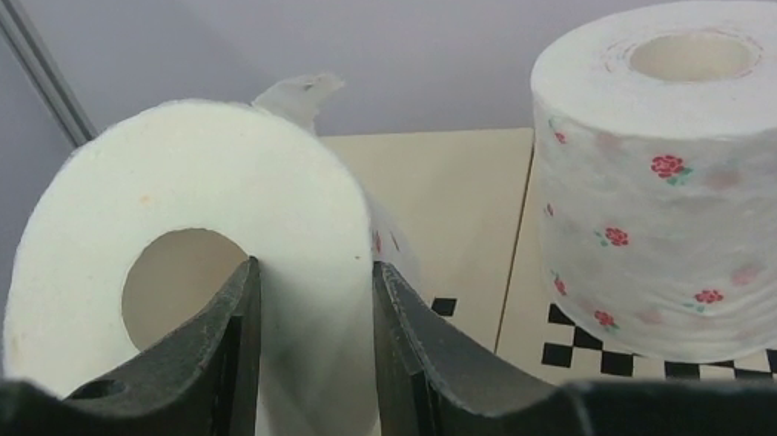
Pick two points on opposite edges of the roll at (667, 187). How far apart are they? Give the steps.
True size: about 15.1 cm
Opposite edges: (667, 5), (667, 359)
Size in pixels = 359 - 5 = 354 px
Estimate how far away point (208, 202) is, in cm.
15.1
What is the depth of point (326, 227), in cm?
14.6
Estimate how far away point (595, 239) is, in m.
0.23
